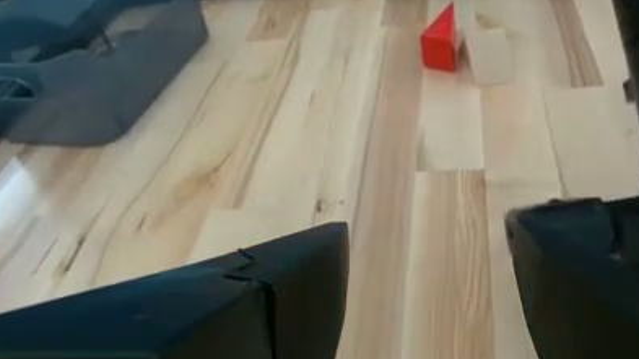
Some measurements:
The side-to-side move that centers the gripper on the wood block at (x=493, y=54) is 3.1 inches to the right.
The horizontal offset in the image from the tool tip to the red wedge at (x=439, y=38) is 1.4 inches to the right.
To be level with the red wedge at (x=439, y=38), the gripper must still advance 12.6 inches.
